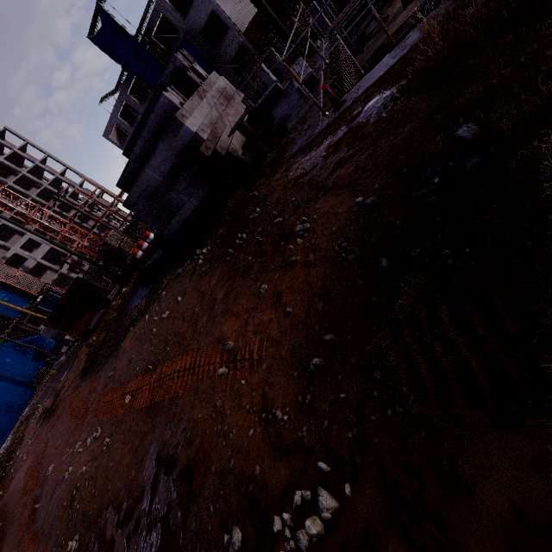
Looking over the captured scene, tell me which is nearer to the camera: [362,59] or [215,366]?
[215,366]

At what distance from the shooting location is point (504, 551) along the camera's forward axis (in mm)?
1163

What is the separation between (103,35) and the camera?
30.3 meters

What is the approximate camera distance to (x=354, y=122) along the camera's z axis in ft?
14.6

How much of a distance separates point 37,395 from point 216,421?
1753 inches

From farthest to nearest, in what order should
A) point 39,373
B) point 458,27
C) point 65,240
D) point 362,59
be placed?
point 65,240, point 39,373, point 362,59, point 458,27

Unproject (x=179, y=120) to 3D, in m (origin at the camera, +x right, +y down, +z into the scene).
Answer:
(-2.46, -3.99, 7.07)

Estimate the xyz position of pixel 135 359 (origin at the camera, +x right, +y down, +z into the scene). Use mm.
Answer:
(-3493, 2074, 6879)

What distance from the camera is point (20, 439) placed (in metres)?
18.8

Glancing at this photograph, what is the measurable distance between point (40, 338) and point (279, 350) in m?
59.2

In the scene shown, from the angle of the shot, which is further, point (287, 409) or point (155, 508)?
point (155, 508)

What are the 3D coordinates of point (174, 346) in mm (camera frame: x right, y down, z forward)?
(-2037, 1413, 5547)

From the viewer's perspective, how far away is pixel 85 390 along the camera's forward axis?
1031 centimetres

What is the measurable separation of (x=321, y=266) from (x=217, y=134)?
6.67 metres

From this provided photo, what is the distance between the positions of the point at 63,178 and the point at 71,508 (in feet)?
252

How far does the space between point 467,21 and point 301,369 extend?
4050 mm

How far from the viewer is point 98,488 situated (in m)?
4.49

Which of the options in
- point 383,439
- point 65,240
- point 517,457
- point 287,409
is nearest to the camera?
point 517,457

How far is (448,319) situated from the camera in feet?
5.95

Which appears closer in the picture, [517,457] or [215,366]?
[517,457]

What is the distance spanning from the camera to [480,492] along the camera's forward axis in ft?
4.25

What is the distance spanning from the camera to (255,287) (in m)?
4.10

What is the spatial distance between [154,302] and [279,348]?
694cm
